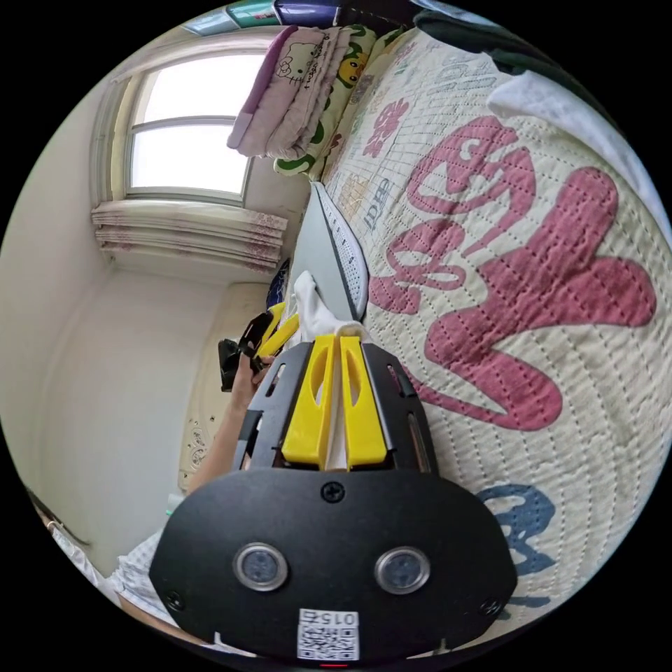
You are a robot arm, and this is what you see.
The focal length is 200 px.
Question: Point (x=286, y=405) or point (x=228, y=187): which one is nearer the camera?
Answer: Point (x=286, y=405).

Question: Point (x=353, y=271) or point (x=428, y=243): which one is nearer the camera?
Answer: Point (x=428, y=243).

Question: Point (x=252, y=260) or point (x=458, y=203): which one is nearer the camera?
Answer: Point (x=458, y=203).

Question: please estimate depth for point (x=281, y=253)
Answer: 192.4cm.

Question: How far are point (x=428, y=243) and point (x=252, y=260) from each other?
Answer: 212.4cm.

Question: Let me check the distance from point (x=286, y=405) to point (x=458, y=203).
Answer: 17.7cm.

